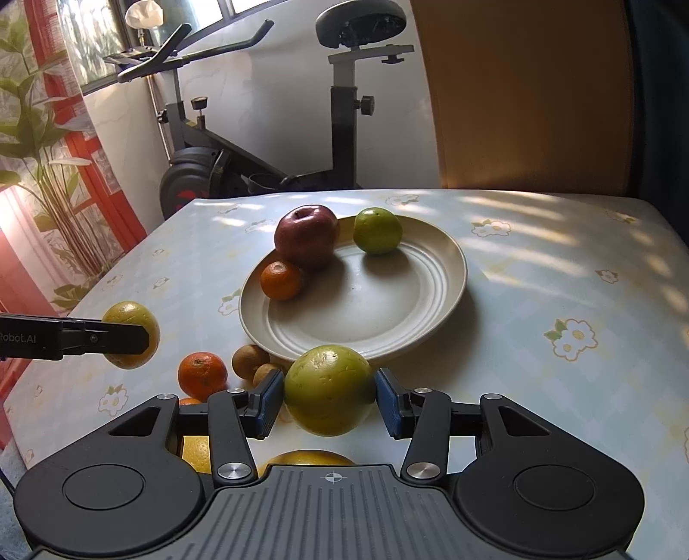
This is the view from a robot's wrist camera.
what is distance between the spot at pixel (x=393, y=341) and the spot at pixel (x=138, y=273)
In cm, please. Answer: Roughly 42.6 cm in a straight line.
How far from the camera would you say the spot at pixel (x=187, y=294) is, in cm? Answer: About 36.4 cm.
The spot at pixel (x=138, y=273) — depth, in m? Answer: About 0.453 m.
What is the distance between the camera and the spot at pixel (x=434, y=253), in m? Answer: The camera is 0.286 m from the spot at pixel (x=434, y=253).
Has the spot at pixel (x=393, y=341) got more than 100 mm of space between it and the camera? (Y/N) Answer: Y
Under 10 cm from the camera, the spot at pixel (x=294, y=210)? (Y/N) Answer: N
